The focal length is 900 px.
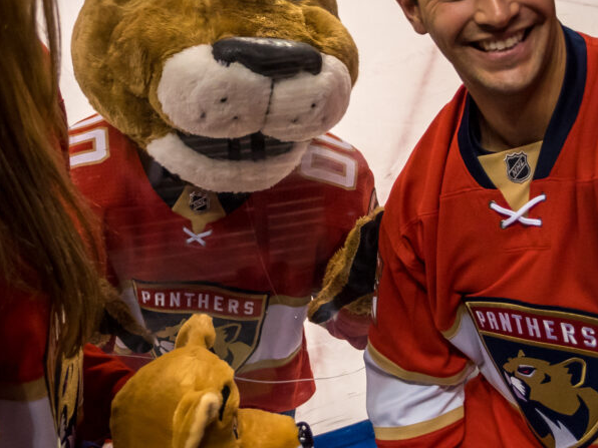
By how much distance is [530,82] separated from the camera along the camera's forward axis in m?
0.87

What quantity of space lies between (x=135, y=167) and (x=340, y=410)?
0.59m

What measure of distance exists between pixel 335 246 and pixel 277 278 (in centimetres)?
9

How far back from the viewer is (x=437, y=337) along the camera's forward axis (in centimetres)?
107

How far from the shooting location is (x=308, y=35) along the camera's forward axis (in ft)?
3.37

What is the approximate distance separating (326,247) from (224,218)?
0.53ft

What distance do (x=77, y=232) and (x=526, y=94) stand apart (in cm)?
46

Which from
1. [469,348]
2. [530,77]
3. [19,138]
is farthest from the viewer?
[469,348]

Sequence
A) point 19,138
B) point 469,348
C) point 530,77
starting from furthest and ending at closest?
point 469,348
point 530,77
point 19,138

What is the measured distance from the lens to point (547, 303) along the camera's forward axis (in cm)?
96

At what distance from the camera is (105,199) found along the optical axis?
1156 mm

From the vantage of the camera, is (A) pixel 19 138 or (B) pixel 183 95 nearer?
(A) pixel 19 138

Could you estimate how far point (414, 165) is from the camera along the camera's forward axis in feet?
3.33

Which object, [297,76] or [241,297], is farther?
[241,297]

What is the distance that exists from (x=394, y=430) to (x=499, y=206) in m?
0.33

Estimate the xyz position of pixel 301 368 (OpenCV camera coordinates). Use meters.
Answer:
(0.00, 0.22, 1.42)

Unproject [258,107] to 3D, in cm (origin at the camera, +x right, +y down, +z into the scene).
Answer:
(-5, -13, 100)

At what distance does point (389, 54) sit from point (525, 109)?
0.73 metres

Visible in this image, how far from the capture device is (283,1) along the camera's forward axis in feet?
3.38

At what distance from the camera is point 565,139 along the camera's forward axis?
892 millimetres

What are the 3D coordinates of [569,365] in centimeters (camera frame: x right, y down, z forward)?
(29, 15, 99)

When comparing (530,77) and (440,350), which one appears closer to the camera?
(530,77)

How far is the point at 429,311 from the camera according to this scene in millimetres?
1055
